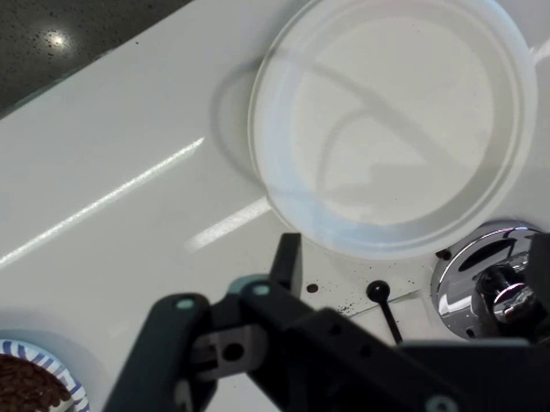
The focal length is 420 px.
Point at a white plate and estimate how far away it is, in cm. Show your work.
Position in the image: (391, 118)
Opposite edges: (248, 129), (533, 129)
Size in pixels = 533 - 248 = 285 px
Physical size ≈ 22.9 cm
Depth = focal length × physical size / size in pixels = 420 × 22.9 / 285 = 33.7 cm
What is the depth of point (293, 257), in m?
0.14
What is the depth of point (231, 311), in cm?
11.3
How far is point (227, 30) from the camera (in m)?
0.29
